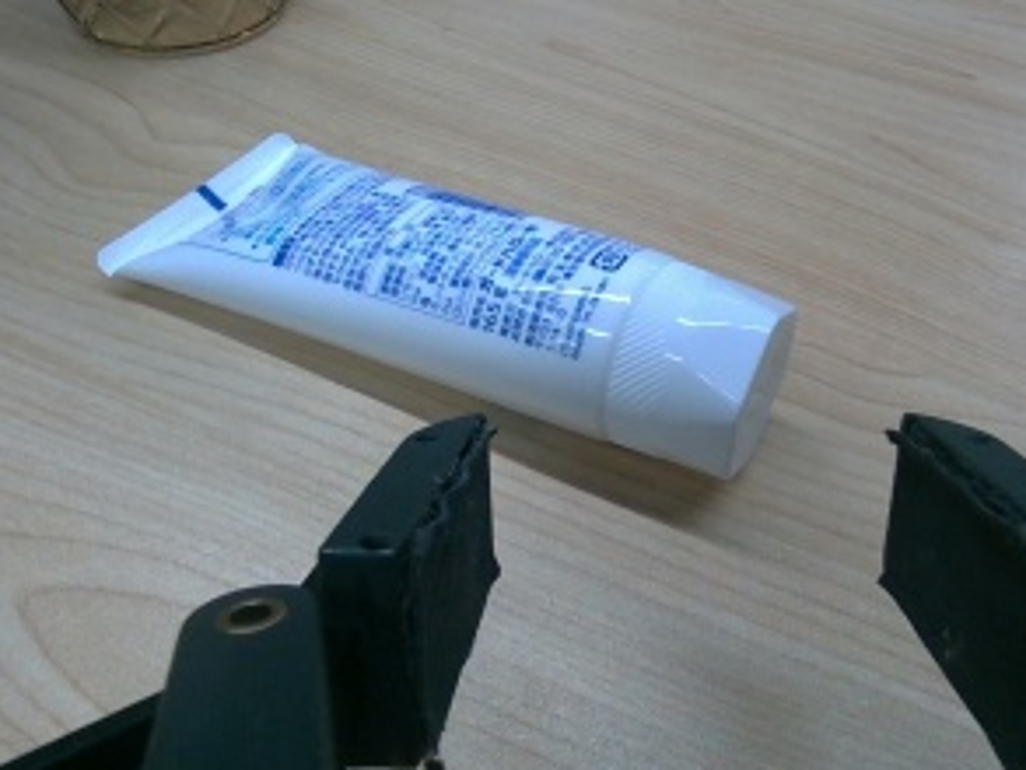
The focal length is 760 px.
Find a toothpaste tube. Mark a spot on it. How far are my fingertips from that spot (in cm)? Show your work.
Where the fingertips would meet: at (685, 463), depth ≈ 11.2 cm
Toothpaste tube: at (463, 278), depth ≈ 14.7 cm
Forward = object depth − fingertip depth = 14.7 − 11.2 = 3.5 cm
Right of the fingertips ≈ -4.0 cm
Down from the fingertips ≈ -3.4 cm
Total distance = √(forward² + right² + down²) = √(3.5² + (-4.0)² + (-3.4)²) = 6.3 cm
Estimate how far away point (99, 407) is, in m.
0.162
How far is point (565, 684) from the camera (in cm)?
13.3
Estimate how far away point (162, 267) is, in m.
0.172
